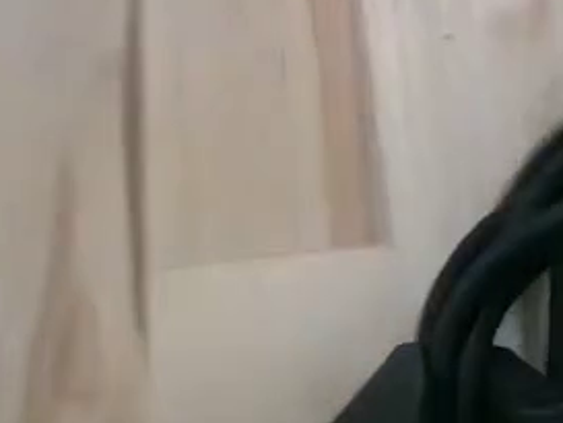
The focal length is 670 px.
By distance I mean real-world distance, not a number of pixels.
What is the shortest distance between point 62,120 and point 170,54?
2.1 centimetres

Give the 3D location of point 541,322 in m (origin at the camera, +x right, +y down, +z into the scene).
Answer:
(0.041, 0.018, 0.100)

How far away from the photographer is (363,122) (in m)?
0.115

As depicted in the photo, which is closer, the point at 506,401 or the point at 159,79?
the point at 506,401

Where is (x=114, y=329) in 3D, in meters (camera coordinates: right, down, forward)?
(-0.026, 0.019, 0.110)

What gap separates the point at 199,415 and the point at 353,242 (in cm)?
3.6

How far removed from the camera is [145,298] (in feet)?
0.364

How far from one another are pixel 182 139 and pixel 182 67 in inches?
0.53

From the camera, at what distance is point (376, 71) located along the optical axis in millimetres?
118

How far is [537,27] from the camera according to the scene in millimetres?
116

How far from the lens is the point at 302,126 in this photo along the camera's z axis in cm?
11.6

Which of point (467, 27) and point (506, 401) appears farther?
point (467, 27)

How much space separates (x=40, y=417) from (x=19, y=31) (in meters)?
0.068

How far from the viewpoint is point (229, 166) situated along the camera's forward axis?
116 millimetres

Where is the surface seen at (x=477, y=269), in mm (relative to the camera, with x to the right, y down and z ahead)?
(28, 8, 94)

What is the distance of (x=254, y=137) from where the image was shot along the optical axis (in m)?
0.117

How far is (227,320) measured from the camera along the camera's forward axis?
10.8 centimetres

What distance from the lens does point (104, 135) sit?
121 mm

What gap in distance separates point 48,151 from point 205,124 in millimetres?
27

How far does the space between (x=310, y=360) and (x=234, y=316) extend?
0.55 inches
